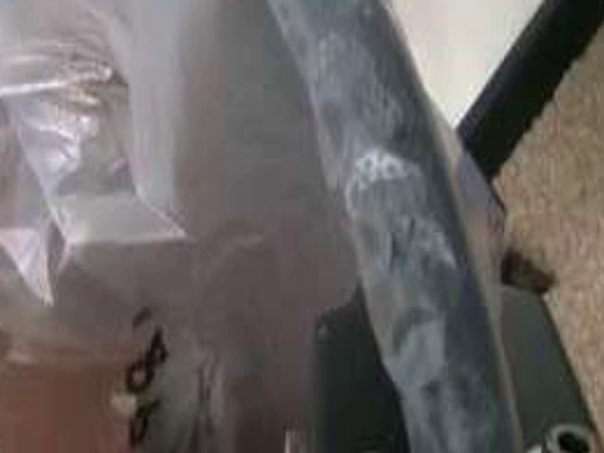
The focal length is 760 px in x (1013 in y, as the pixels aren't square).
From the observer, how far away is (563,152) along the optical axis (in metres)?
0.510

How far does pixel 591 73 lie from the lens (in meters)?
0.506

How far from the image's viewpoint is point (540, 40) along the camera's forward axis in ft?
1.639

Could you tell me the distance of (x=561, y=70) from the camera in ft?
1.692
